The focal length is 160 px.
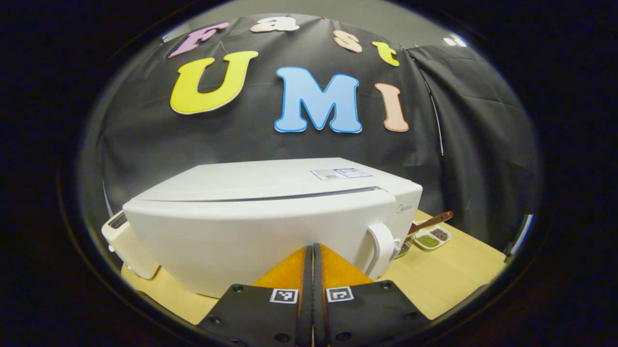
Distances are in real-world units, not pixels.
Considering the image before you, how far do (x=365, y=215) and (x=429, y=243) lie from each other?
42.3cm

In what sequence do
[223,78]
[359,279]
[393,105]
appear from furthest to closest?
[393,105], [223,78], [359,279]

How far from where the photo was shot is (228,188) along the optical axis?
17.2 centimetres

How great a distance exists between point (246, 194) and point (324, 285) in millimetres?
124

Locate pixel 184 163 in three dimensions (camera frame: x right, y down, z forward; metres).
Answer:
(-0.431, -0.052, 0.403)

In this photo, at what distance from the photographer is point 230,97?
412 mm

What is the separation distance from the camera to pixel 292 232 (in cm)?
13.3

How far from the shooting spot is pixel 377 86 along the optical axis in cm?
60.2

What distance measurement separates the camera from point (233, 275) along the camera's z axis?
13.5cm

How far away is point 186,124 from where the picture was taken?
1.237 ft

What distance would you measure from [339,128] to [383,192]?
1.513ft

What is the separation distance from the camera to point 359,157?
0.605 metres

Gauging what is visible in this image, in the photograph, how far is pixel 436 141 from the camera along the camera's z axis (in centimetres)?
74.3

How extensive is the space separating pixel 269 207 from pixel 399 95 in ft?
3.066

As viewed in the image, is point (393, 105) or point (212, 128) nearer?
point (212, 128)

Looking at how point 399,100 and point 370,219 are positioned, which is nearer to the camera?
point 370,219

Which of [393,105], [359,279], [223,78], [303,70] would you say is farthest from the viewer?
[393,105]

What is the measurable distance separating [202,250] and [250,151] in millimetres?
418

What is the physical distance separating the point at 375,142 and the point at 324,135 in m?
0.246

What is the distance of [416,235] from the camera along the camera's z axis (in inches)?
15.27

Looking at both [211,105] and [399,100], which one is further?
[399,100]

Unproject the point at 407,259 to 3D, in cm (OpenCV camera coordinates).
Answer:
(27.6, 26.7, 31.0)

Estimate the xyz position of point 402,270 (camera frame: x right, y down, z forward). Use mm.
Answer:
(243, 278, 273)
